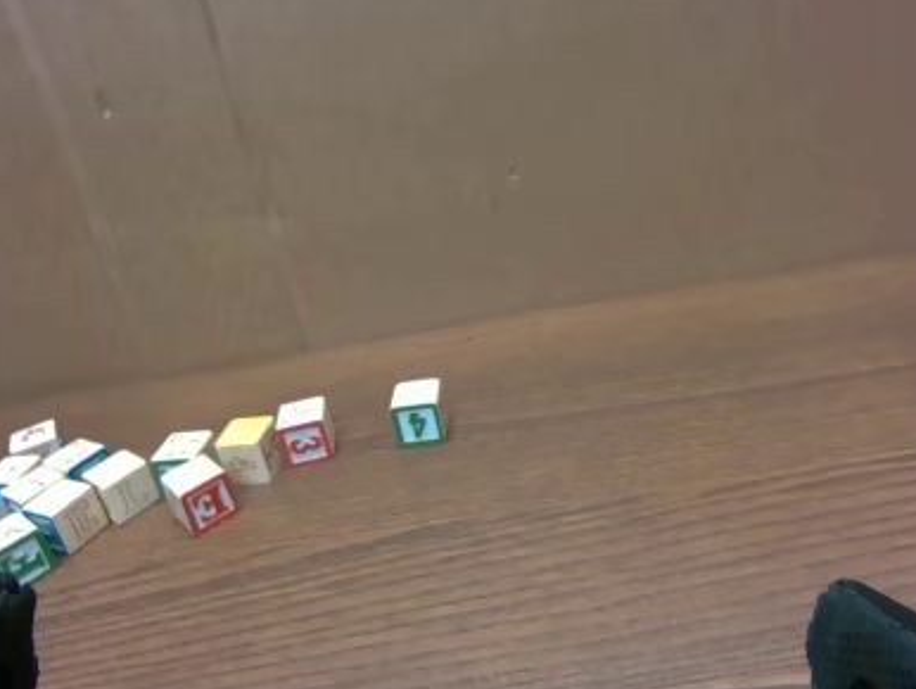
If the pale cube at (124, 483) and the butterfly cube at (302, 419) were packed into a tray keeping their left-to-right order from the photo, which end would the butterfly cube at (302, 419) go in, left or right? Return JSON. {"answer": "right"}
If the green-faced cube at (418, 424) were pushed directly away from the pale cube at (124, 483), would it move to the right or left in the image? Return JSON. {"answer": "right"}
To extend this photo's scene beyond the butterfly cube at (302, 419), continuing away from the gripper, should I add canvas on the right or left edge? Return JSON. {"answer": "left"}
